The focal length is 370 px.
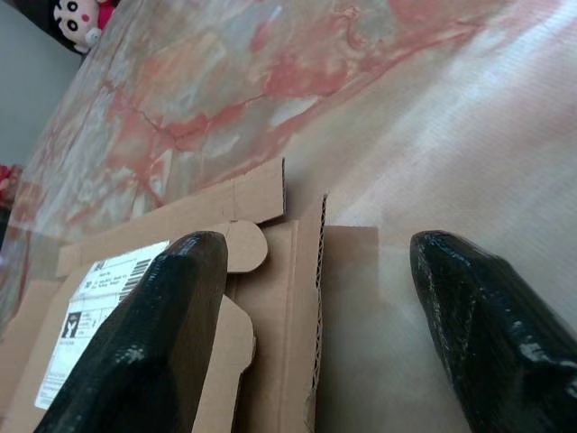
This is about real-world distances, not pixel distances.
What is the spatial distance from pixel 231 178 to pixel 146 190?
0.299ft

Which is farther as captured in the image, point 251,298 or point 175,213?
point 175,213

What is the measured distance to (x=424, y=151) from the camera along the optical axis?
0.368 feet

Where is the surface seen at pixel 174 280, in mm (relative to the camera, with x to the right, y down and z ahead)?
(-22, 12, 68)

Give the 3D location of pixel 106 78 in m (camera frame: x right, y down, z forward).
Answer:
(-0.233, -0.171, 0.451)

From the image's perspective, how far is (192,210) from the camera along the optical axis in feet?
0.58

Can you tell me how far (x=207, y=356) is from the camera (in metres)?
0.09

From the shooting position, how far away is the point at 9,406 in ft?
0.74

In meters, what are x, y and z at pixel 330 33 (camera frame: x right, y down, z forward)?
(0.017, -0.083, 0.166)

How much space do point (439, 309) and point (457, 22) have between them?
9.7cm

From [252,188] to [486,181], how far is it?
0.283 ft

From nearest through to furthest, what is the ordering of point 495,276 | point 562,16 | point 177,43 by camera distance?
point 495,276, point 562,16, point 177,43

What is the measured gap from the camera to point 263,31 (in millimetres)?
211

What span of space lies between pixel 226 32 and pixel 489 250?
22.7cm

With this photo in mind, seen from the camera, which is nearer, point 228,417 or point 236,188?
point 228,417

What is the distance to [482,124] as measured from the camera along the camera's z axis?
0.10m

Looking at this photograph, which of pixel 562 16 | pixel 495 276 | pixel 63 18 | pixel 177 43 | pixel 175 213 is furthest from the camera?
pixel 63 18

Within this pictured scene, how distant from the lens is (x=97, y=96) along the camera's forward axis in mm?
448

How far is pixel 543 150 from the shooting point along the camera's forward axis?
89 mm

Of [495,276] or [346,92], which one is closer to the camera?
[495,276]

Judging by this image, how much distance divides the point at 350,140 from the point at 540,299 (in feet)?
0.27

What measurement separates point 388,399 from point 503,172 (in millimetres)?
64

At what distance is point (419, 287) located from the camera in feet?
0.31
